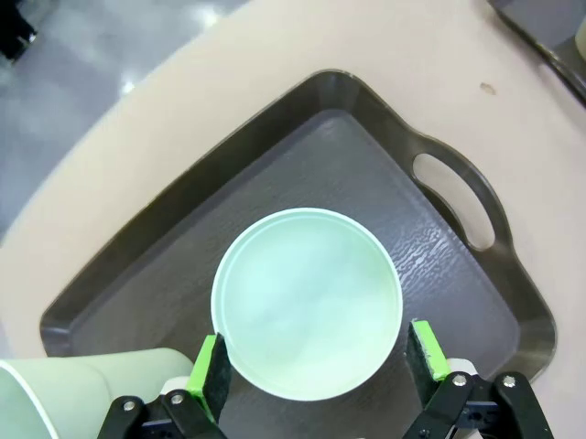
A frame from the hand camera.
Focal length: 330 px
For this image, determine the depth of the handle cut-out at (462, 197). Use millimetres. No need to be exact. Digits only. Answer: 232
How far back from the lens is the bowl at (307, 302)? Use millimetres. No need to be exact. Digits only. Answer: 224
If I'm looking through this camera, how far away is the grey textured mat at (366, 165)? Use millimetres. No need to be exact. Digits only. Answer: 247
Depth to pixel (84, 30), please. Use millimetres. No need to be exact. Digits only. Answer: 1565
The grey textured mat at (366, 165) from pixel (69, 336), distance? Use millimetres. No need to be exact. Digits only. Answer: 329
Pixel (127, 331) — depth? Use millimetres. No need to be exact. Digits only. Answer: 261
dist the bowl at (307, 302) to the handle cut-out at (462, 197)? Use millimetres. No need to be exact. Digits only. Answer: 142
